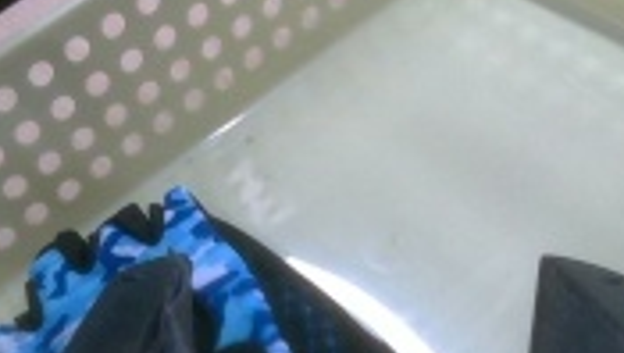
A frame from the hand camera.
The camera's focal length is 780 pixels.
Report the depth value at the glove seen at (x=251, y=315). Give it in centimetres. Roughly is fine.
23 centimetres

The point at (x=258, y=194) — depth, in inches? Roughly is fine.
12 inches

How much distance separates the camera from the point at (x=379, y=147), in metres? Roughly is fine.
0.31 metres

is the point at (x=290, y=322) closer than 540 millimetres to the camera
yes

